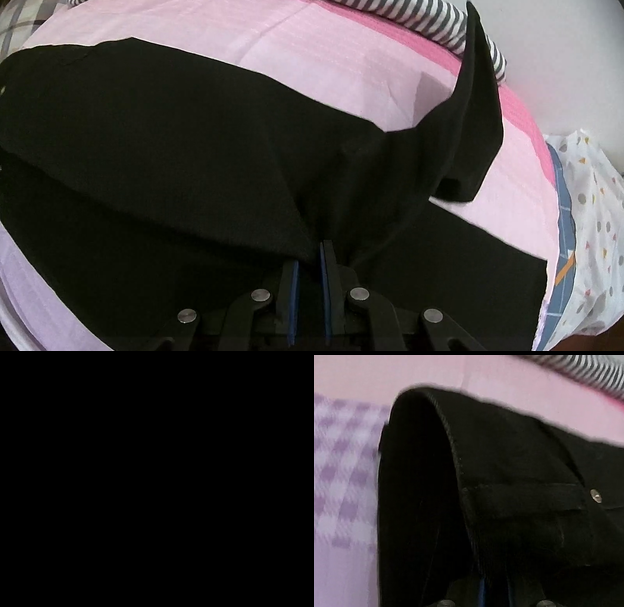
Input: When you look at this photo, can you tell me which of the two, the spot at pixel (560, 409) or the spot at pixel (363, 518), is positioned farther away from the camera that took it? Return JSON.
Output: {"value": "spot at pixel (560, 409)"}
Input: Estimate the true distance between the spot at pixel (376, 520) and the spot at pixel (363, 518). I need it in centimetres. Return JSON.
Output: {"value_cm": 0.9}
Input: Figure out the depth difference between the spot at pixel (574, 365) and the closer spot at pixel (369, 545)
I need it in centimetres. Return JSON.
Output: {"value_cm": 25.7}
